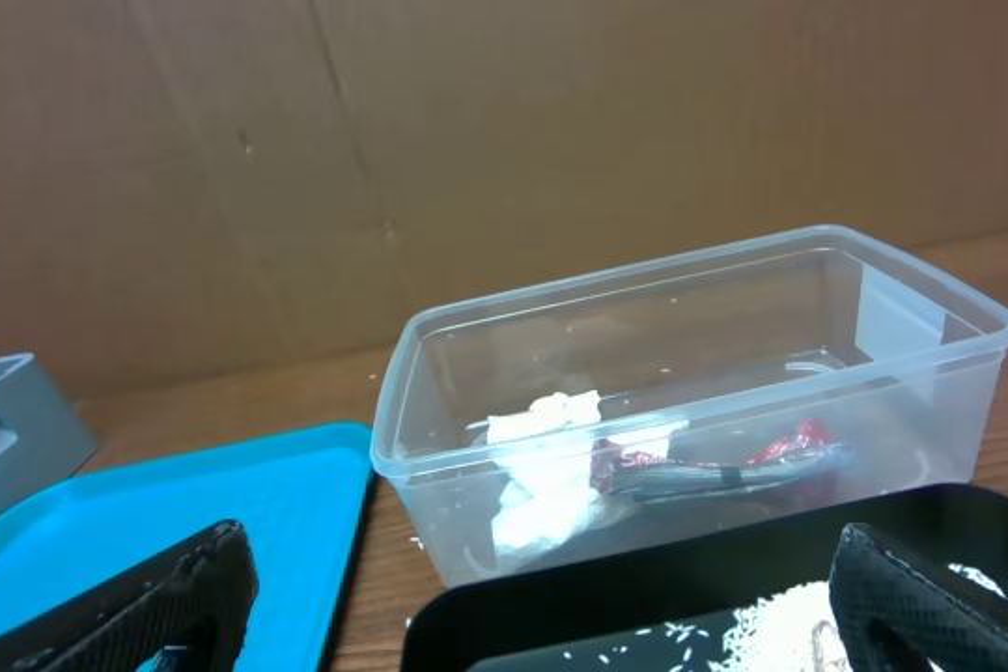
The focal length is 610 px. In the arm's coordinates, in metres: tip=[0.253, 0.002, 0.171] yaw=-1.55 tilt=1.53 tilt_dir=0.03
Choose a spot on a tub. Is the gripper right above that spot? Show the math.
Tub: at (919, 404)
Going straight down, the gripper lands: below the picture
Error right in the picture: about 0.158 m
Error up in the picture: about 0.169 m
Picture right, in the arm's axes = (cos(yaw), sin(yaw)) = (cos(-1.55), sin(-1.55)) = (0.021, -1.000)
Picture up, in the arm's axes = (-sin(yaw), cos(yaw)) = (1.000, 0.021)
Move = error right * picture right + error up * picture up = 0.158 * (0.021, -1.000) + 0.169 * (1.000, 0.021) = (0.172, -0.154) m
New position = tip + move = (0.253, 0.002) + (0.172, -0.154) = (0.425, -0.152) m
Length of the move = sqrt(0.172^2 + (-0.154)^2) = 0.231 m
Lined up (within 0.02 m)? 0.231 >= 0.02, so no
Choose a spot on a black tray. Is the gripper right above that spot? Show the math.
Black tray: at (564, 607)
Going straight down, the gripper lands: below the picture
Error right in the picture: about -0.021 m
Error up in the picture: about 0.122 m
Picture right, in the arm's axes = (cos(yaw), sin(yaw)) = (cos(-1.55), sin(-1.55)) = (0.021, -1.000)
Picture up, in the arm's axes = (-sin(yaw), cos(yaw)) = (1.000, 0.021)
Move = error right * picture right + error up * picture up = -0.021 * (0.021, -1.000) + 0.122 * (1.000, 0.021) = (0.122, 0.024) m
New position = tip + move = (0.253, 0.002) + (0.122, 0.024) = (0.375, 0.026) m
Length of the move = sqrt(0.122^2 + 0.024^2) = 0.124 m
Lined up (within 0.02 m)? 0.124 >= 0.02, so no
